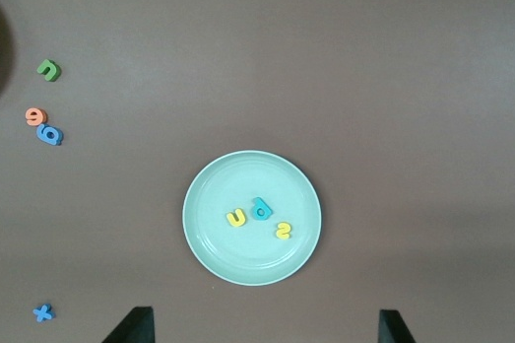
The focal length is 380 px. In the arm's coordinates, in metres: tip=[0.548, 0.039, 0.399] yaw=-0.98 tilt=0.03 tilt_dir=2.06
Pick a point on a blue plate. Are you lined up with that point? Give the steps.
Blue plate: pixel (249, 253)
Where the gripper would land: (292, 189)
Gap right in the picture: about -0.067 m
Gap up in the picture: about -0.097 m
Picture right, in the arm's axes = (cos(yaw), sin(yaw)) = (cos(-0.98), sin(-0.98)) = (0.557, -0.830)
Picture up, in the arm's axes = (-sin(yaw), cos(yaw)) = (0.830, 0.557)
Move = gap right * picture right + gap up * picture up = -0.067 * (0.557, -0.830) + (-0.097) * (0.830, 0.557) = (-0.118, 0.002) m
Target = tip + move = (0.548, 0.039) + (-0.118, 0.002) = (0.430, 0.041) m
Distance to move = sqrt((-0.118)^2 + 0.002^2) = 0.118 m
Lined up (within 0.02 m)? 0.118 >= 0.02, so no
